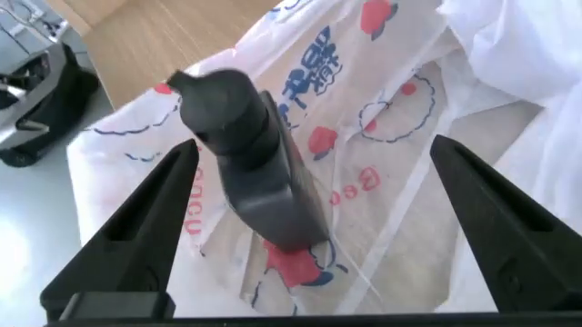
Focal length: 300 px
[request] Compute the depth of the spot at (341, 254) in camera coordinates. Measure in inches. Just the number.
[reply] 8.0
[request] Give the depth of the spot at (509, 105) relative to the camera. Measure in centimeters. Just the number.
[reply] 21.0
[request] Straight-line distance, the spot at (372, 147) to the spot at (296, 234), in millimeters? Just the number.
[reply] 95
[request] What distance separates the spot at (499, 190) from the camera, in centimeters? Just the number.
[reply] 8.8
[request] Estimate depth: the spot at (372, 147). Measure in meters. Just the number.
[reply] 0.229
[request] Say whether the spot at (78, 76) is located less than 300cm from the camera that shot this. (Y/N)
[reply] Y.
